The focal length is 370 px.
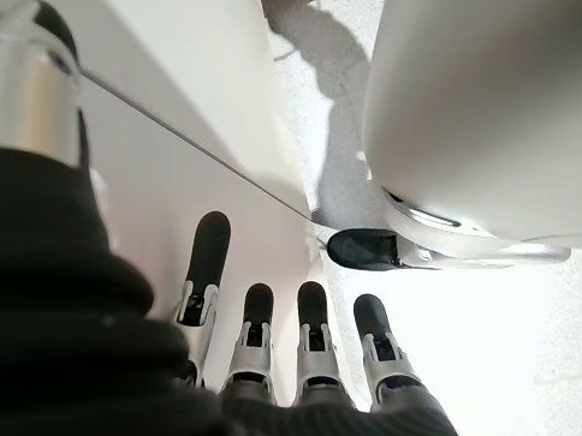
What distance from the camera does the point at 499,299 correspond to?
1.903ft

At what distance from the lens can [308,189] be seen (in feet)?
2.129

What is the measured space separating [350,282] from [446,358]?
176mm

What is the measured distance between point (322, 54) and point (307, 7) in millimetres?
93

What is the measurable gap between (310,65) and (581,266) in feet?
1.694

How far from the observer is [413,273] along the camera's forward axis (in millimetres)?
606

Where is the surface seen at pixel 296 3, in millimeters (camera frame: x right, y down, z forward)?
(9, -386, 691)

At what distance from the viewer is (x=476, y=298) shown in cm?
58.6

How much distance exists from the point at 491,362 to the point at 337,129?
42.9cm

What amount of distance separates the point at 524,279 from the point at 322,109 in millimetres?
407

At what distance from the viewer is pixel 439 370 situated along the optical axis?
589mm

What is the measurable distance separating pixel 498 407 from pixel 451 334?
11.5 centimetres

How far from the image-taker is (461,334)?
586 mm

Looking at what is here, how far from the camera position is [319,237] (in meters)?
0.635

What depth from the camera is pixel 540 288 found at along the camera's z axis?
0.571 m

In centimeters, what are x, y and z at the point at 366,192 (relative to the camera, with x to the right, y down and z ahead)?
(12.5, -4.2, 63.2)

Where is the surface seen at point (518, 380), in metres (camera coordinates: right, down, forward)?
(0.325, 0.233, 0.568)

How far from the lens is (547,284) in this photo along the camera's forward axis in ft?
1.872
